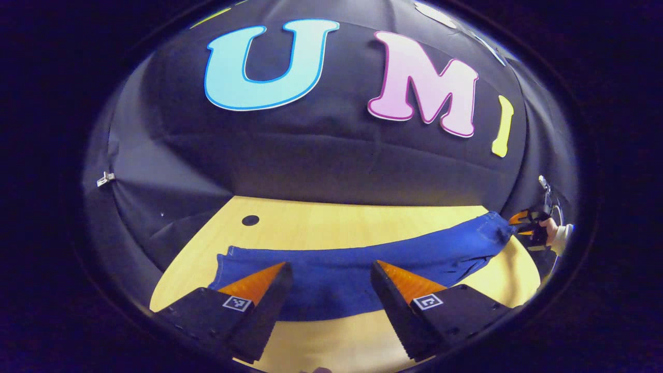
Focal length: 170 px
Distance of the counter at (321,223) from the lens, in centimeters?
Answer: Around 46.2 cm.
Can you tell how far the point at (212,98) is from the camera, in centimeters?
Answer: Depth: 25.7 cm.
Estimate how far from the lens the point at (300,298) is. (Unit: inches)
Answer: About 9.1 in.
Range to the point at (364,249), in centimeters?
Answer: Close to 36.1 cm.
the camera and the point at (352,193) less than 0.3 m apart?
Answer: no
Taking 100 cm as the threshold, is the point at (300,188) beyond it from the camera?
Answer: no
